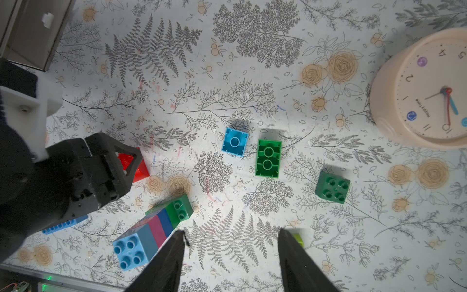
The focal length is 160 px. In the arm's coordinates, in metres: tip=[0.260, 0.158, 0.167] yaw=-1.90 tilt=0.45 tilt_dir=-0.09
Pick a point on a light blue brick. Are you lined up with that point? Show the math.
Light blue brick: pixel (235, 142)
Where the gripper would land: (243, 178)
Gap right in the image ≈ -0.011 m
Gap up in the image ≈ 0.051 m
Image right, in the arm's axes = (cos(yaw), sin(yaw)) = (cos(-1.90), sin(-1.90)) = (-0.323, -0.946)
Image up, in the arm's axes = (-sin(yaw), cos(yaw)) = (0.946, -0.323)
Move = gap right × image right + gap up × image up = -0.011 × (-0.323, -0.946) + 0.051 × (0.946, -0.323) = (0.052, -0.006) m
Target = tip + move = (0.260, 0.158) + (0.052, -0.006) = (0.312, 0.152) m
Length of the move = √(0.052² + (-0.006)²) = 0.052 m
Lined up (within 0.02 m)? 0.052 ≥ 0.02, so no
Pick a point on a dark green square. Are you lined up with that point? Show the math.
Dark green square: pixel (333, 187)
Where the gripper would land: (243, 178)
Gap right in the image ≈ 0.119 m
Gap up in the image ≈ -0.003 m
Image right, in the arm's axes = (cos(yaw), sin(yaw)) = (cos(-1.90), sin(-1.90)) = (-0.323, -0.946)
Image up, in the arm's axes = (-sin(yaw), cos(yaw)) = (0.946, -0.323)
Move = gap right × image right + gap up × image up = 0.119 × (-0.323, -0.946) + (-0.003) × (0.946, -0.323) = (-0.041, -0.112) m
Target = tip + move = (0.260, 0.158) + (-0.041, -0.112) = (0.219, 0.046) m
Length of the move = √((-0.041)² + (-0.112)²) = 0.119 m
Lined up (within 0.02 m)? 0.119 ≥ 0.02, so no
